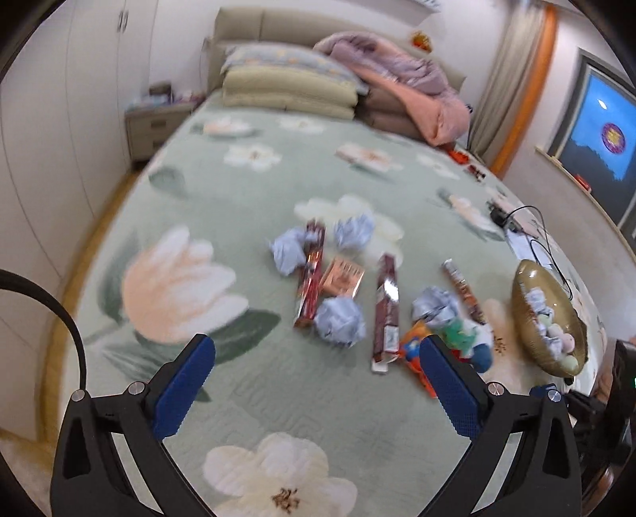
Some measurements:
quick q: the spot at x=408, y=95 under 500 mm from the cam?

No.

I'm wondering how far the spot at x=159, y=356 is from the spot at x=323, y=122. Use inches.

36

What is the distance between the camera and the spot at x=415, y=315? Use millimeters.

279

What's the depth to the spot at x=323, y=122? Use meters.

0.83

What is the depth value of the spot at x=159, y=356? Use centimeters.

19

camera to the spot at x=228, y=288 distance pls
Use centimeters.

26

